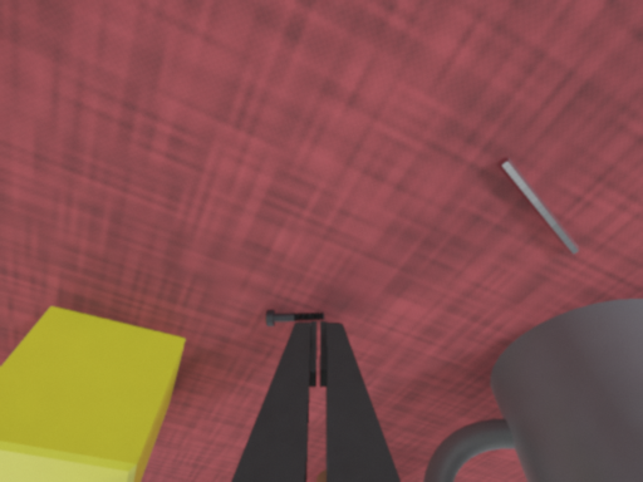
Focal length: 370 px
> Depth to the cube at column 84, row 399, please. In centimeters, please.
Roughly 10.9 cm from the viewpoint.
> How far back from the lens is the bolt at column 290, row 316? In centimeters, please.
Maybe 12.5 cm.
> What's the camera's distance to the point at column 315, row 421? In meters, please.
Roughly 0.172 m from the viewpoint.
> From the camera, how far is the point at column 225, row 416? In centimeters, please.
Around 17.0 cm.
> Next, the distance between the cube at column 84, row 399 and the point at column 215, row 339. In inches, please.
About 1.7 in.
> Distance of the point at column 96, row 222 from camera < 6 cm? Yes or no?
No.
